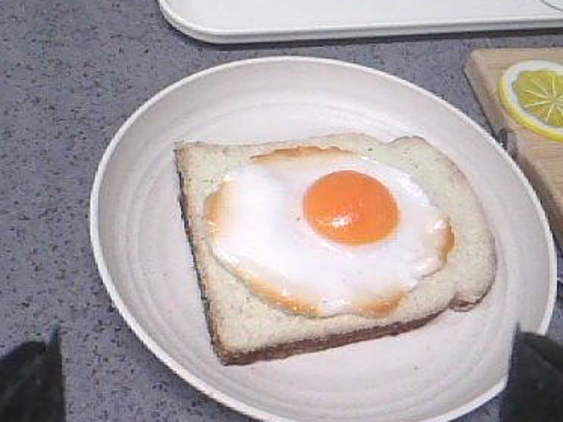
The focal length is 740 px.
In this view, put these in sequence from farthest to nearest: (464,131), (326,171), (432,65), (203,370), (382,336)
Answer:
(432,65)
(464,131)
(326,171)
(382,336)
(203,370)

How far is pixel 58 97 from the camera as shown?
0.369 m

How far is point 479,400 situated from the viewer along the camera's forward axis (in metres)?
0.269

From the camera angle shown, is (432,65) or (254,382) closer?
(254,382)

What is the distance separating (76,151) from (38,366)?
0.267 metres

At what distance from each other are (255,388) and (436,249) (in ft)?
0.323

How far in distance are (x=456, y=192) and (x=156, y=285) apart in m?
0.143

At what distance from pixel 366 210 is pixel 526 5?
0.253 m

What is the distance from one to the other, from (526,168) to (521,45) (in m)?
0.116

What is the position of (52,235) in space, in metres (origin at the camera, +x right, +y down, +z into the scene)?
(-0.098, 0.011, 0.317)

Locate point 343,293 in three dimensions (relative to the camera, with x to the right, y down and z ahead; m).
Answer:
(0.025, 0.033, 0.294)

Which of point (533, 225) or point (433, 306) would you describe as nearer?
point (433, 306)

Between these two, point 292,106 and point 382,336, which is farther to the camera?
point 292,106

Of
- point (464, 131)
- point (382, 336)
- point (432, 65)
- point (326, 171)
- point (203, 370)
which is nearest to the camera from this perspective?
point (203, 370)

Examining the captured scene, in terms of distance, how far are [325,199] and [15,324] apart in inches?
5.29

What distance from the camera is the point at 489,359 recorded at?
29.8cm

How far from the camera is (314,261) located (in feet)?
0.983

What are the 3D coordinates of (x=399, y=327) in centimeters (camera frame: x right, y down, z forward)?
(4.8, 4.8, 30.1)

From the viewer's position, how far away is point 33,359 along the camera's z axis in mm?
94

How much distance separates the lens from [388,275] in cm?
30.4

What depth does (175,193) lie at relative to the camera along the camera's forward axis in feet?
1.105

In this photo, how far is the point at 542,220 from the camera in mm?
331

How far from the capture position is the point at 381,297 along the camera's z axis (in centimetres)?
29.7
